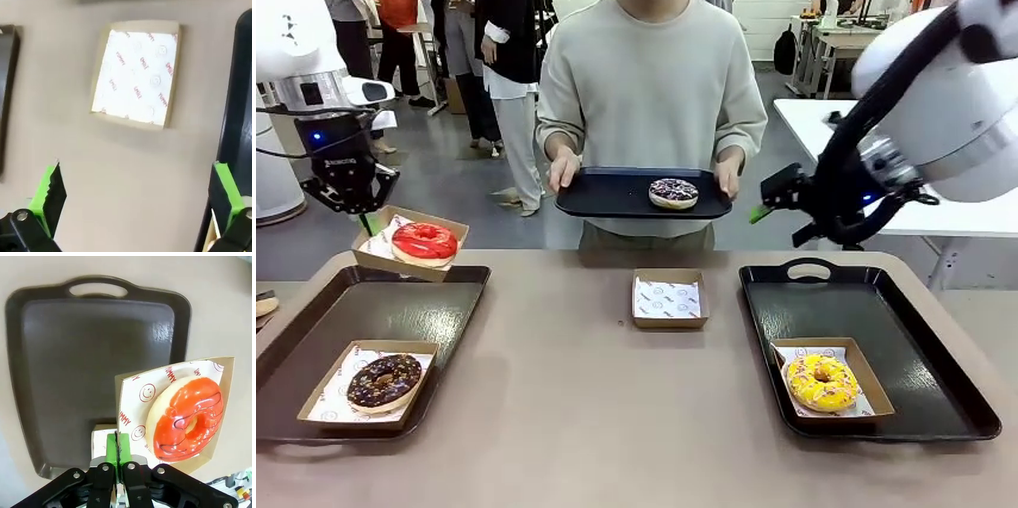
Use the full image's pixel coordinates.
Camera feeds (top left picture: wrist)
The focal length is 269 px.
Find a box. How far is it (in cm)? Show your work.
Pixel: (137, 76)
Edges: (128, 124), (142, 20)
Size in the image = sqrt((142 - 128)**2 + (124 - 20)**2) = 105 px
Actual size ~ 16.0 cm
Distance from the camera = focal length * actual size / size in the image = 269 * 16.0 / 105 = 41.0 cm
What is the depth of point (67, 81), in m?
0.48
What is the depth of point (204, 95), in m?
0.34
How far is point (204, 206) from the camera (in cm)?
32.3
